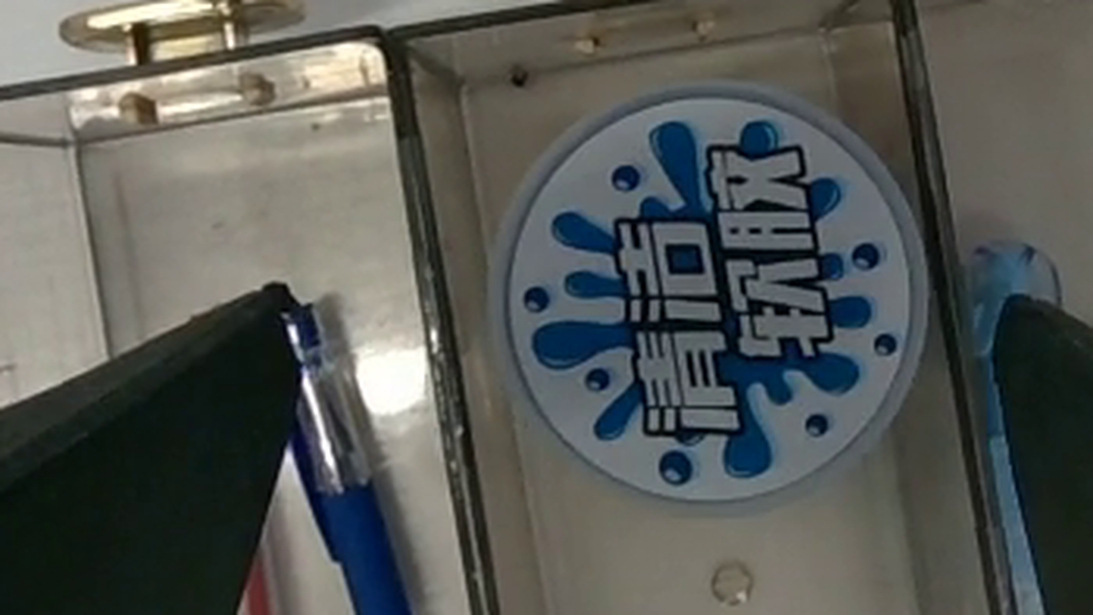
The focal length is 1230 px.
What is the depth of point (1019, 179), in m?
0.25
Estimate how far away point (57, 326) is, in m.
0.24
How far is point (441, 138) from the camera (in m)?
0.22
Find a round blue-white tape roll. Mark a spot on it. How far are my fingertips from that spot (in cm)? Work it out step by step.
Where the fingertips would meet: at (641, 326), depth ≈ 14.9 cm
Round blue-white tape roll: at (707, 279), depth ≈ 17.8 cm
Forward = object depth - fingertip depth = 17.8 - 14.9 = 2.9 cm
Right of the fingertips ≈ 0.8 cm
Down from the fingertips ≈ -0.3 cm
Straight-line distance = √(forward² + right² + down²) = √(2.9² + 0.8² + (-0.3)²) = 3.0 cm
